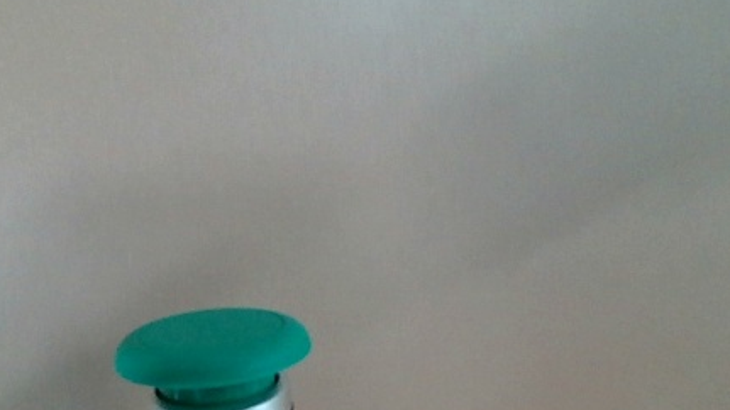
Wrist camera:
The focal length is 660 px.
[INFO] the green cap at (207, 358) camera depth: 126mm
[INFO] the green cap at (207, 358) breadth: 37mm
